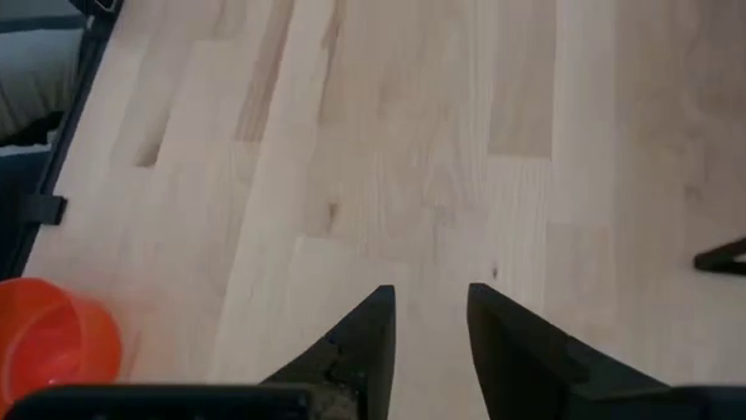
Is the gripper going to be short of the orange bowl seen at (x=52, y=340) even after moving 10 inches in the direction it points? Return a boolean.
False

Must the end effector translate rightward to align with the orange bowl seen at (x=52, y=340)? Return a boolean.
False

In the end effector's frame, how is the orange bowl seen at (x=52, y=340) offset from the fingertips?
Left 10.8 inches, down 5.4 inches, forward 6.8 inches

